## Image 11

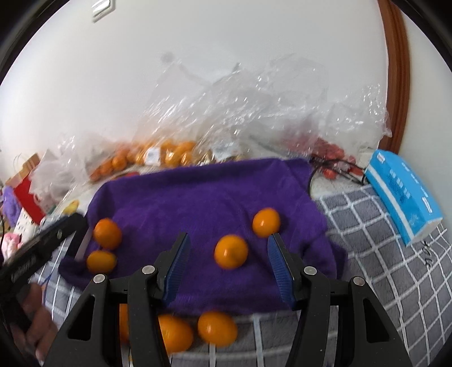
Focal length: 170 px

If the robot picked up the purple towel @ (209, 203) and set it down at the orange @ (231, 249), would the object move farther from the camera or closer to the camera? closer
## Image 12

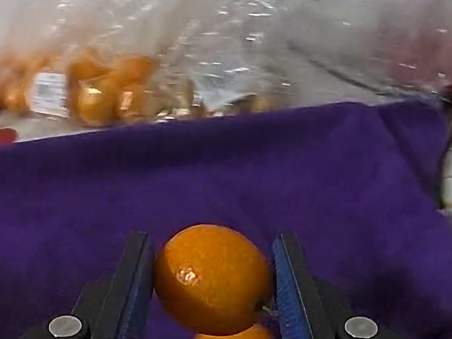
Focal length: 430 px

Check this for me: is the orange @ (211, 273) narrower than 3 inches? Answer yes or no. yes
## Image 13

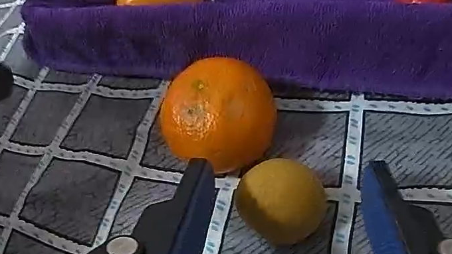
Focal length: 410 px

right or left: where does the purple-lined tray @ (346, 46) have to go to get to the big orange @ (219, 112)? left
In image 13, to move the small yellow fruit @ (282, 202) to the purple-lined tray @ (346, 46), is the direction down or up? up
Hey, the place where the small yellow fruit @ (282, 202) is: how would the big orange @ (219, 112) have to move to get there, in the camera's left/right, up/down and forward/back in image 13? right: 0.8 inches, then down: 1.0 inches, then back: 0.7 inches
